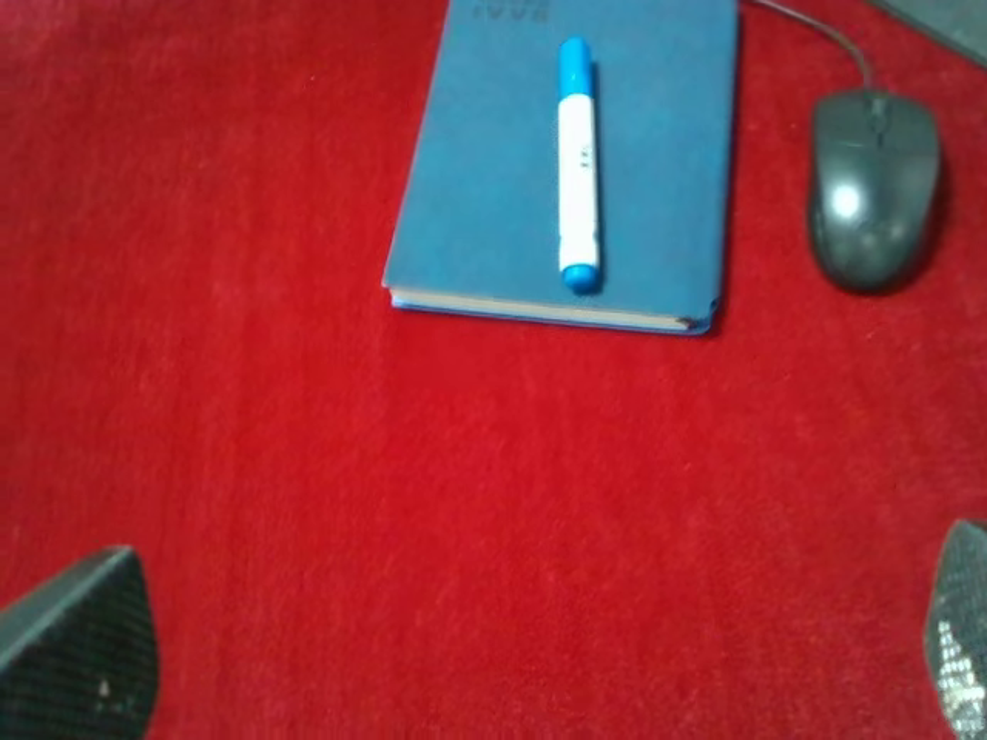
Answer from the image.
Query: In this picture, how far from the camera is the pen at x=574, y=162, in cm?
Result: 44.6 cm.
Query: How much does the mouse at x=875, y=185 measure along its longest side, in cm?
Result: 9.7 cm.
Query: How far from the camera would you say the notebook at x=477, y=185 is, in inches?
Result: 18.2 in.
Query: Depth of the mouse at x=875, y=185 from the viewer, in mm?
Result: 422 mm.
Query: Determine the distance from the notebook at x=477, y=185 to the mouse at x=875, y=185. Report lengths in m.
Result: 0.183 m.
